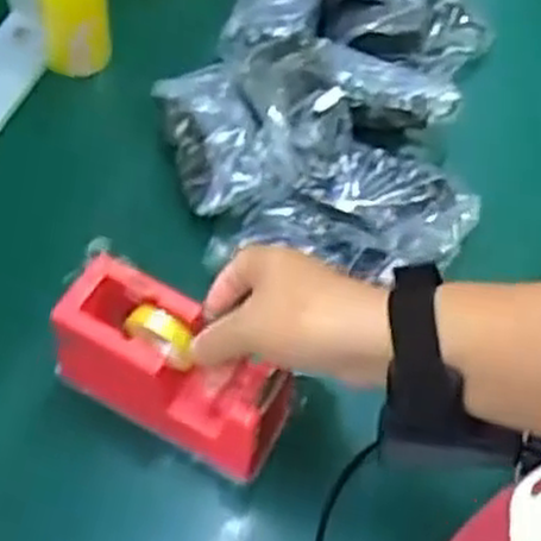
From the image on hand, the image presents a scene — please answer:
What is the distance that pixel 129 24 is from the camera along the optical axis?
76.4 cm

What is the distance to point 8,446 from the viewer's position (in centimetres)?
62.6

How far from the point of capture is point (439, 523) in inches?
22.54

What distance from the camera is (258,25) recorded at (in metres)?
0.682

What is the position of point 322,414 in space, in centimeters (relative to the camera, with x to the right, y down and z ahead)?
(3.3, 9.0, 59.6)

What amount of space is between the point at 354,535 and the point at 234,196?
219 mm

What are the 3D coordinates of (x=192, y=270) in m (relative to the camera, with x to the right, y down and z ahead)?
(-0.067, -0.001, 0.799)

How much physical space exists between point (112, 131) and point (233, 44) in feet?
0.506

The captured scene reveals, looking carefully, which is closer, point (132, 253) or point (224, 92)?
point (224, 92)

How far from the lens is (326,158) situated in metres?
0.609

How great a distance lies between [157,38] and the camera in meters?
0.774

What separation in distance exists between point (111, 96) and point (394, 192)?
27.7 cm

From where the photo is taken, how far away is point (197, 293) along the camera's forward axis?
0.802 meters

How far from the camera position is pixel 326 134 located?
1.974 feet

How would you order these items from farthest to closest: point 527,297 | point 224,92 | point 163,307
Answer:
1. point 224,92
2. point 163,307
3. point 527,297

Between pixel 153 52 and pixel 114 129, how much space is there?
0.242ft

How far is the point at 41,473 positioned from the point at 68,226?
0.216 m

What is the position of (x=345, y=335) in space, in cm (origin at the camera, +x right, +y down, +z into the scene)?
(3.4, 3.0, 43.1)

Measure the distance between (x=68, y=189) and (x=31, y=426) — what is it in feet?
0.667

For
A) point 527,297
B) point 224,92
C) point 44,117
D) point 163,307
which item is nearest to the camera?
point 527,297

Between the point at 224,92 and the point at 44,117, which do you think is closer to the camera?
the point at 224,92

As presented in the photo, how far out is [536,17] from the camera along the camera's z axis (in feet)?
4.889

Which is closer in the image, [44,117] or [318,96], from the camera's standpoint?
[318,96]
